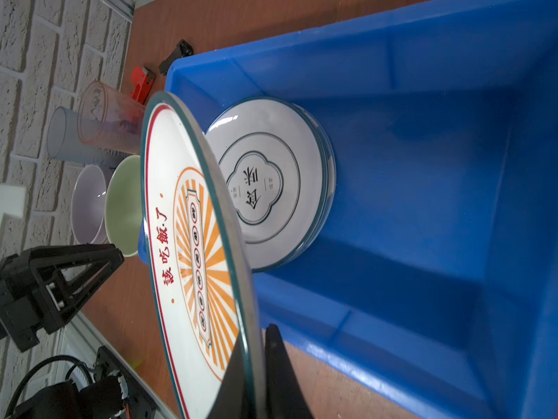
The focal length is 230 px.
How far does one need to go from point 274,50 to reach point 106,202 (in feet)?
1.252

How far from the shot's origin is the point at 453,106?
0.758 feet

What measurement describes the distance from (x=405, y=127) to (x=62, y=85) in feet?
2.354

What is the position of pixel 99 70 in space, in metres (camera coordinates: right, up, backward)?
(-0.472, 0.341, -0.563)

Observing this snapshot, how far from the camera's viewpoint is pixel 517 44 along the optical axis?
0.176 metres

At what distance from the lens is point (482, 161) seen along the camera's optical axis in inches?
8.67

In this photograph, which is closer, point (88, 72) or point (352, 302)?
point (352, 302)

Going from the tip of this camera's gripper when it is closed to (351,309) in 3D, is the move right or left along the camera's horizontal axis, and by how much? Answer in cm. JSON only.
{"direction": "right", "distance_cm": 8.4}

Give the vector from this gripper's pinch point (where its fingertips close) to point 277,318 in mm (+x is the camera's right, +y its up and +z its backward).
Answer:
(7, -42, -115)

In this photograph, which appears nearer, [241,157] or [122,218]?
[241,157]

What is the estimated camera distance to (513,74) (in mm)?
203

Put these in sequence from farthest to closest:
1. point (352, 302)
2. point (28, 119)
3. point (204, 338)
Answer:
point (28, 119) → point (352, 302) → point (204, 338)

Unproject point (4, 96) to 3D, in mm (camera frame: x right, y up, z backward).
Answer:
(-566, 218, -423)

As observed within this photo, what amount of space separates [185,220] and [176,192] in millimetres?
22

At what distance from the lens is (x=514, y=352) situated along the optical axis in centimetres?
15.3

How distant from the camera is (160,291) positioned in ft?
0.690

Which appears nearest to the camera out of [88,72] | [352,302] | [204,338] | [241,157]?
[204,338]

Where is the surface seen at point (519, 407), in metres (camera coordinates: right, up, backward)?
(0.124, -0.096, -0.136)

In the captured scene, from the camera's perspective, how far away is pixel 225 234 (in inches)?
2.62

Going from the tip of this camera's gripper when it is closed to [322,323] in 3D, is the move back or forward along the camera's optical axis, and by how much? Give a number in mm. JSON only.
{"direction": "forward", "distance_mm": 115}

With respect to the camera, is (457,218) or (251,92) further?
(251,92)

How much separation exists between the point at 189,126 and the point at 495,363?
9.05 inches

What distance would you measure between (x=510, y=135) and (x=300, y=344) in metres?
0.237

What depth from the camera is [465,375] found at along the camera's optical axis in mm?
181

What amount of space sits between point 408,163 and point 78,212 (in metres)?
0.616

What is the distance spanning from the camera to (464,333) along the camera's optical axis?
21.8cm

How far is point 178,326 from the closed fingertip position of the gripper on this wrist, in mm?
130
